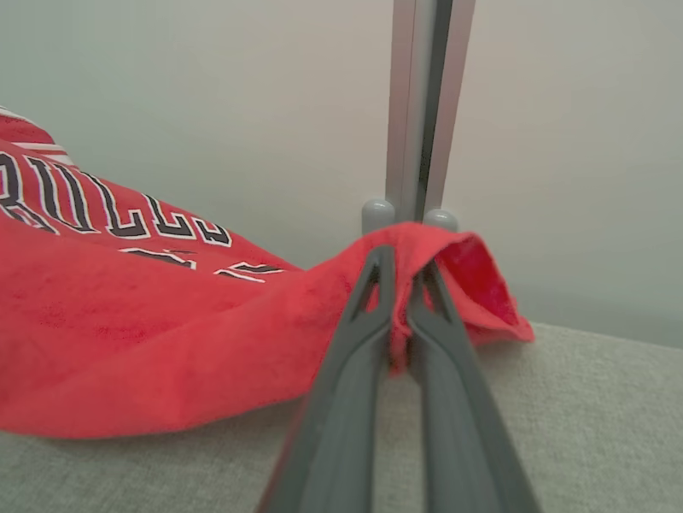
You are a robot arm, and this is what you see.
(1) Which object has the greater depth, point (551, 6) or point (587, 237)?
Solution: point (587, 237)
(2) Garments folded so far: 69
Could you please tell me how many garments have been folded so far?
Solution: 69 garments
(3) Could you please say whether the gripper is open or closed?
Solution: Mostly closed, pinching something
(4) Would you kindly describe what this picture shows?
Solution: A grey gripper pinches the corner of a red cloth with printed lettering on a pale grey surface, in front of pale panels with a metal strip between them.
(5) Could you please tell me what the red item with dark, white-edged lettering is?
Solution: A piece of fabric, likely a jersey
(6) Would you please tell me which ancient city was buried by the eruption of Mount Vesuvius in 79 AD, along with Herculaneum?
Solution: Pompeii was buried by that eruption.
